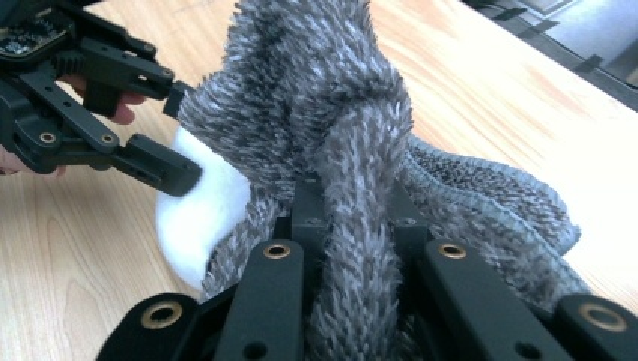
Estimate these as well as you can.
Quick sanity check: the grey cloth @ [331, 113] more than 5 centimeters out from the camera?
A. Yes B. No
A.

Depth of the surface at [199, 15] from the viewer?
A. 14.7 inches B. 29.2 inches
A.

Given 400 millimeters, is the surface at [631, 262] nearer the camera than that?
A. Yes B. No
A.

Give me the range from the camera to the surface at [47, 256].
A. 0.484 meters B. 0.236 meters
B.

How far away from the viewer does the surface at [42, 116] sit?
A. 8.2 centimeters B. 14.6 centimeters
B.

